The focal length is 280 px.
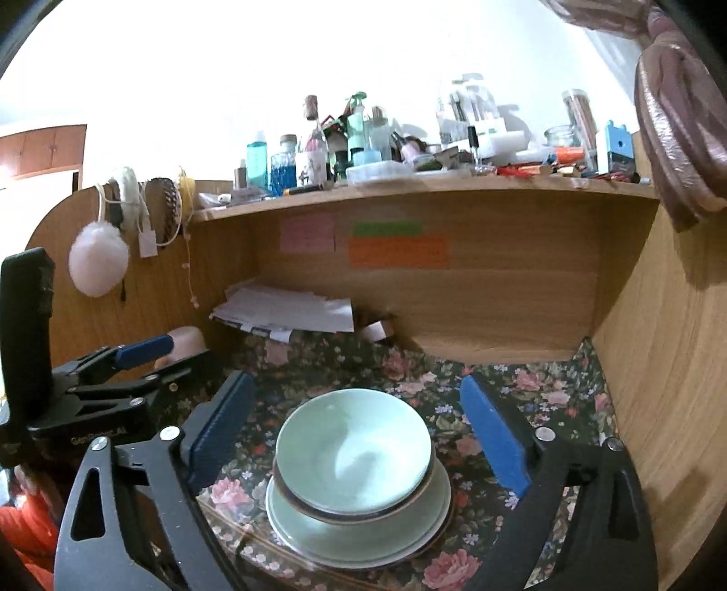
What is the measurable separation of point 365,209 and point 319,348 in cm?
28.9

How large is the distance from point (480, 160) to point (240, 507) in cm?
50.0

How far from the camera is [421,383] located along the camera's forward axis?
0.50 metres

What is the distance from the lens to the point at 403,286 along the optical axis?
0.56 metres

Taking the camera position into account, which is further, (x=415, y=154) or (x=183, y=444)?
(x=415, y=154)

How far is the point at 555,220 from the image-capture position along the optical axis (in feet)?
1.32

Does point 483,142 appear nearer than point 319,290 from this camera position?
Yes

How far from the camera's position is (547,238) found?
16.52 inches

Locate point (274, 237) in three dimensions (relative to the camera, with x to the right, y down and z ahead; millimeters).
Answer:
(-199, -157, 655)

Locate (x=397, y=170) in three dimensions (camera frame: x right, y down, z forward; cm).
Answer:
(4.7, -14.7, 28.7)

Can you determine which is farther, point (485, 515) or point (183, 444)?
point (485, 515)

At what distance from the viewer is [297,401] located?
0.47 m

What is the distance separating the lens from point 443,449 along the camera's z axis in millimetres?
328

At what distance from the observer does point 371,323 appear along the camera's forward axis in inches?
21.68

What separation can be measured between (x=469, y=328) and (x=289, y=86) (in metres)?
0.71

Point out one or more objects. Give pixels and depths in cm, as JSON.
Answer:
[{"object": "brown-rimmed bowl", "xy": [376, 514], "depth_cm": 17.4}, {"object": "pale green bowl", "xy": [354, 455], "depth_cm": 27.2}, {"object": "shelf", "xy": [408, 187], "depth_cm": 29.8}, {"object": "pale green plate", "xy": [318, 541], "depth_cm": 19.1}]

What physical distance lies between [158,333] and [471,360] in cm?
63.0

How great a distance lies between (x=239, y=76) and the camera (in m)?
0.57
